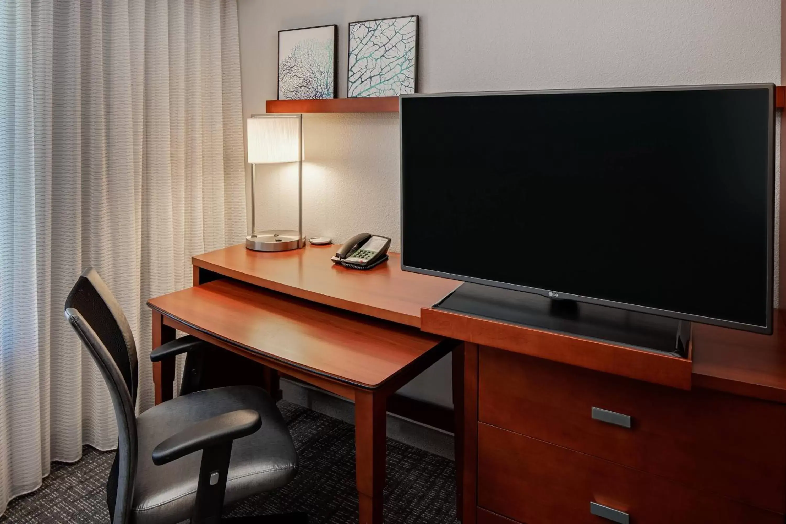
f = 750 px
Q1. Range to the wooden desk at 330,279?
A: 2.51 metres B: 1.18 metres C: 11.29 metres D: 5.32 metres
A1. A

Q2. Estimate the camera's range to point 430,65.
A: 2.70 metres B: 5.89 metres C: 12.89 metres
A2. A

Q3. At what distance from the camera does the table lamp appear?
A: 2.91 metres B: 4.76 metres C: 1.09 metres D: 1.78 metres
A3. A

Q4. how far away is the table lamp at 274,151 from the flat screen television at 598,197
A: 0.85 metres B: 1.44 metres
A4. B

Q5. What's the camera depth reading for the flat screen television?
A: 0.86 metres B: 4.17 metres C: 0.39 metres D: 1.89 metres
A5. D

